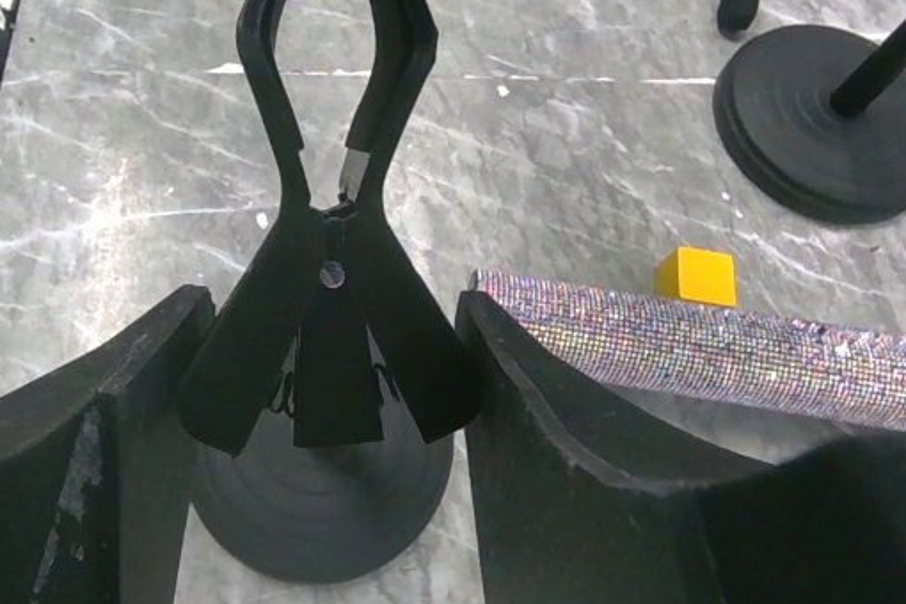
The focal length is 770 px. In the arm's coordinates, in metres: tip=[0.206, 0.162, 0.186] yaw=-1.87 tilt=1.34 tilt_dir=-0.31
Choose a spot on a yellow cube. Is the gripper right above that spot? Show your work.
Yellow cube: at (695, 276)
Spot straight below the gripper: (332, 311)
Offset right in the picture ≈ 0.157 m
Offset up in the picture ≈ 0.077 m
Picture right, in the arm's axes = (cos(yaw), sin(yaw)) = (cos(-1.87), sin(-1.87)) = (-0.295, -0.956)
Picture up, in the arm's axes = (-sin(yaw), cos(yaw)) = (0.956, -0.295)
Move = offset right × picture right + offset up × picture up = 0.157 × (-0.295, -0.956) + 0.077 × (0.956, -0.295) = (0.027, -0.173) m
Goal = tip + move = (0.206, 0.162) + (0.027, -0.173) = (0.233, -0.011) m
Distance to move = √(0.027² + (-0.173)²) = 0.175 m
Lined up (within 0.02 m)? 0.175 ≥ 0.02, so no
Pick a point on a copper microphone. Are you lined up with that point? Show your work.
Copper microphone: at (752, 352)
Spot straight below the gripper: (332, 311)
Offset right in the picture ≈ 0.167 m
Offset up in the picture ≈ 0.039 m (measured parallel to the ground, though from here the point appears below the landing spot)
Picture right, in the arm's axes = (cos(yaw), sin(yaw)) = (cos(-1.87), sin(-1.87)) = (-0.295, -0.956)
Picture up, in the arm's axes = (-sin(yaw), cos(yaw)) = (0.956, -0.295)
Move = offset right × picture right + offset up × picture up = 0.167 × (-0.295, -0.956) + 0.039 × (0.956, -0.295) = (-0.012, -0.171) m
Goal = tip + move = (0.206, 0.162) + (-0.012, -0.171) = (0.194, -0.009) m
Distance to move = √((-0.012)² + (-0.171)²) = 0.171 m
Lined up (within 0.02 m)? 0.171 ≥ 0.02, so no
